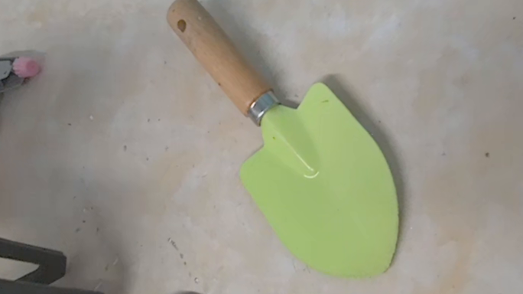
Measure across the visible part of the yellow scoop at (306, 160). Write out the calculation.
Real size ≈ 17.1 cm
Edge pixels: (201, 6), (382, 271)
Size in pixels = √((382 − 201)² + (271 − 6)²) = 321 px
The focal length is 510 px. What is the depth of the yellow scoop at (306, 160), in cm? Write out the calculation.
Depth = focal length × real size / size in pixels = 510 × 17.1 / 321 = 27.2 cm
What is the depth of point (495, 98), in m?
0.24
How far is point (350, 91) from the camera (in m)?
0.28
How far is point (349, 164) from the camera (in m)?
0.26
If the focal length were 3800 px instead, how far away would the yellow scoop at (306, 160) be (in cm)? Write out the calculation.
Depth = focal length × real size / size in pixels = 3800 × 17.1 / 321 = 202.4 cm
